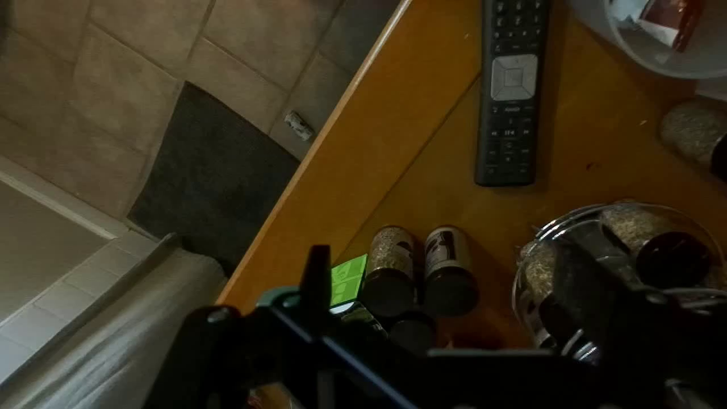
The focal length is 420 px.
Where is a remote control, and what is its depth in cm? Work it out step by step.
Pixel: (510, 114)
Edge pixels: (480, 91), (540, 94)
Size in the image = √((540 - 480)² + (94 - 91)²) = 60 px
Actual size ≈ 4.6 cm
Depth = focal length × actual size / size in the image = 420 × 4.6 / 60 = 32.2 cm
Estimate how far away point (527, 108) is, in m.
0.335
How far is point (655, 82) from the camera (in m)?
0.343
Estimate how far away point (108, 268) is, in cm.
137.6
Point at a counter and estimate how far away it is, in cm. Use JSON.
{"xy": [431, 193], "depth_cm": 41.1}
